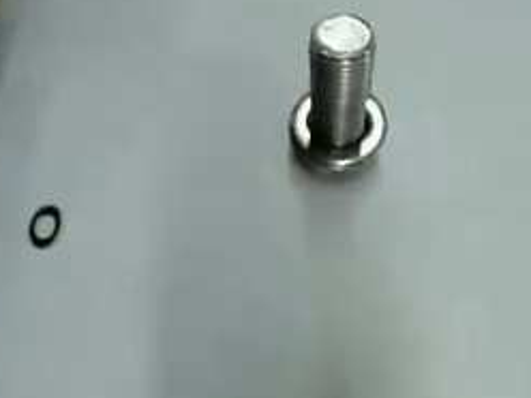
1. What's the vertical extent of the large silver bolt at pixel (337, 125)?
7 cm
